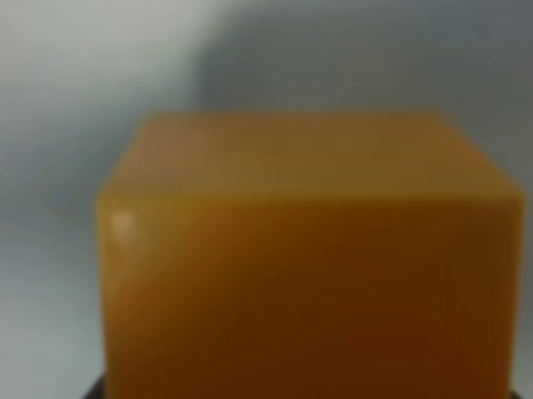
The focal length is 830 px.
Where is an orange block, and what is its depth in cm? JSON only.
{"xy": [309, 271], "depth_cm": 8.6}
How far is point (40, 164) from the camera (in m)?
0.138
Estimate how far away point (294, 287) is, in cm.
8.7
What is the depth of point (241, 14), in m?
0.127
